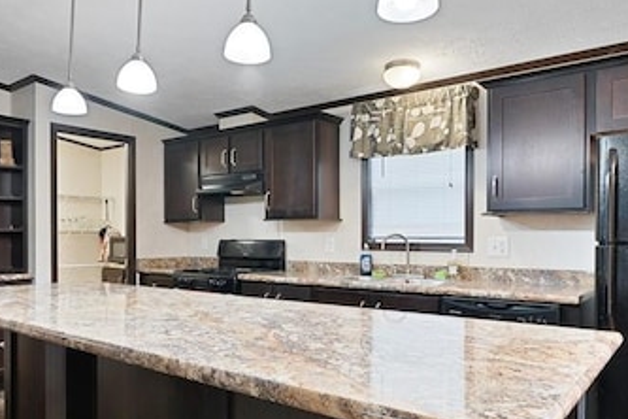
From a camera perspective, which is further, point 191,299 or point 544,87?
point 544,87

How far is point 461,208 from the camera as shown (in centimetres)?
376

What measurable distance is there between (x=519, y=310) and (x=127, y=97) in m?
3.57

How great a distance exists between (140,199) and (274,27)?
8.39 feet

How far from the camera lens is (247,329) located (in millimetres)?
1433

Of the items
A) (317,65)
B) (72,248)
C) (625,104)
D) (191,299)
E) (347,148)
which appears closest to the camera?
(191,299)

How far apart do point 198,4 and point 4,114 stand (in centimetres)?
252

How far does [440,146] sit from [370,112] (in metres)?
0.65

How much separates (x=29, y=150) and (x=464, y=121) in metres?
3.43

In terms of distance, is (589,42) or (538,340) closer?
(538,340)

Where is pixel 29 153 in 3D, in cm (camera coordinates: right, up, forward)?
(-237, 45, 433)

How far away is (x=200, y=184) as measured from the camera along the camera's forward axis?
483cm

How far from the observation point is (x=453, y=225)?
379cm

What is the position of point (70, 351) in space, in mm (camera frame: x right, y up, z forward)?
(-763, -448, 1577)

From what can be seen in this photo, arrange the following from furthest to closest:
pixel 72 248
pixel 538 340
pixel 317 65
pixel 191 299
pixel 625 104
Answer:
pixel 72 248, pixel 317 65, pixel 625 104, pixel 191 299, pixel 538 340

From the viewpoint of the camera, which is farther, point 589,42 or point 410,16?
point 589,42

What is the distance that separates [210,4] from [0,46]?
1.78 meters

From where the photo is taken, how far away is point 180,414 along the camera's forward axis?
1.68 meters

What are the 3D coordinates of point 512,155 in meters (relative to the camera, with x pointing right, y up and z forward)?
(1.18, 0.31, 3.26)

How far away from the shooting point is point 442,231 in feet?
12.6

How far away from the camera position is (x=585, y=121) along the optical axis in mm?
3017

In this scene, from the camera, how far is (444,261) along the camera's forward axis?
3783 mm

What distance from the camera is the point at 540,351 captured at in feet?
4.04
